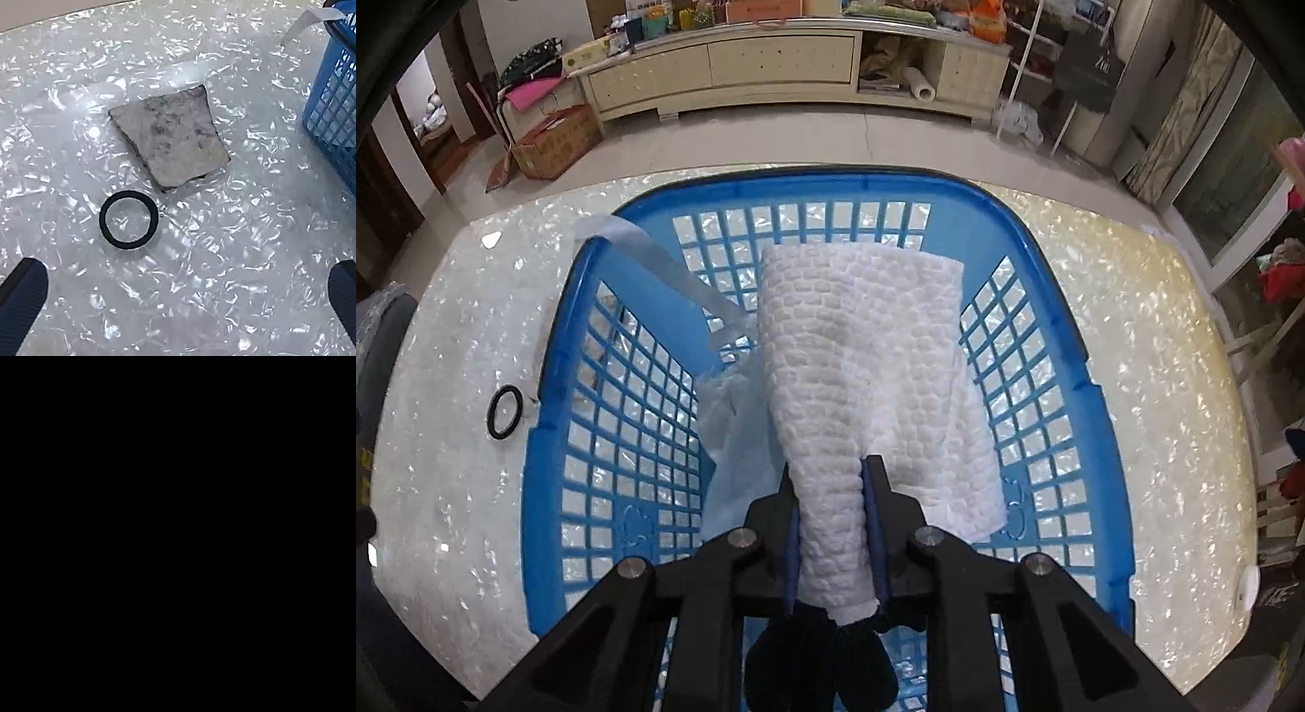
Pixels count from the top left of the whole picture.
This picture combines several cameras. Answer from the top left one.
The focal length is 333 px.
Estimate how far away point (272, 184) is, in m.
0.290
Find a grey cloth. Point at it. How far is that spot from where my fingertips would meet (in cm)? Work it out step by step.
Where the fingertips would meet: at (185, 249), depth ≈ 13.1 cm
Grey cloth: at (170, 139), depth ≈ 29.1 cm
Forward = object depth − fingertip depth = 29.1 − 13.1 = 16.0 cm
Right of the fingertips ≈ -1.3 cm
Down from the fingertips ≈ -5.5 cm
Straight-line distance = √(forward² + right² + down²) = √(16.0² + (-1.3)² + (-5.5)²) = 17.0 cm
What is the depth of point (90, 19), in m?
0.384
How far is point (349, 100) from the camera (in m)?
0.240
